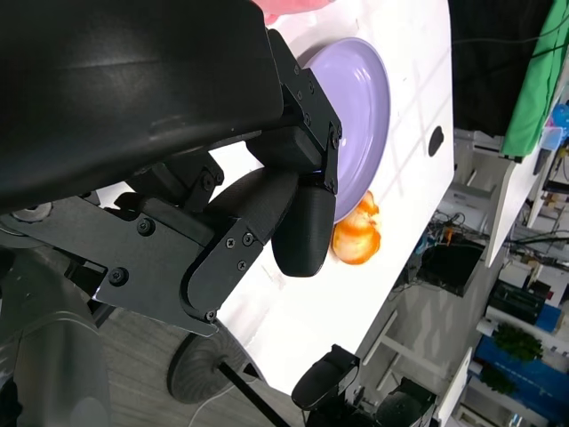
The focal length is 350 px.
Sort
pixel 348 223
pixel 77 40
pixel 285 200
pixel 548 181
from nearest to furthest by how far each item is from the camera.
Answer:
pixel 77 40 → pixel 285 200 → pixel 348 223 → pixel 548 181

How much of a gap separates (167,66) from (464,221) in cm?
258.0

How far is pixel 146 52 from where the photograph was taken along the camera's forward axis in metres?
0.062

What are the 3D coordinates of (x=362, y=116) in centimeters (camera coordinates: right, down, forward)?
(9.2, -12.1, 44.2)

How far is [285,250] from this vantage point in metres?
0.135

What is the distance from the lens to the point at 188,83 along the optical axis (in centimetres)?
6.9

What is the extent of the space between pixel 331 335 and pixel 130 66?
0.585 m

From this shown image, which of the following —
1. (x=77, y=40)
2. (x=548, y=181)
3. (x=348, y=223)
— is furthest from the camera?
(x=548, y=181)

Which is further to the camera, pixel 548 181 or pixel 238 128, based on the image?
pixel 548 181

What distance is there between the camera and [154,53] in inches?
2.48

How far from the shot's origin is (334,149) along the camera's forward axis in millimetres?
146

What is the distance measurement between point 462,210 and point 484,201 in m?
1.123

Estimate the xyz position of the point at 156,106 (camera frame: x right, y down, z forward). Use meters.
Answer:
(-0.024, -0.020, 0.064)

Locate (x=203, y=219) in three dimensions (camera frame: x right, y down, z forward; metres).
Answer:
(-0.025, 0.002, 0.101)

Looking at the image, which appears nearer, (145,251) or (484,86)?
(145,251)

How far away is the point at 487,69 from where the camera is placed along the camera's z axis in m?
0.847

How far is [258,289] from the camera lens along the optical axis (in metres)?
0.400

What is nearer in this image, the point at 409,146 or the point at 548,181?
the point at 409,146

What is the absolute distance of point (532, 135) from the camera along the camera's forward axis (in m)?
0.913

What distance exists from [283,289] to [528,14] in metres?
0.771

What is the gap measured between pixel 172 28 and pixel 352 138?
39.4 centimetres

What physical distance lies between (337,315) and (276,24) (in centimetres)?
44.6

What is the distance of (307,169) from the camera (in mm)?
137
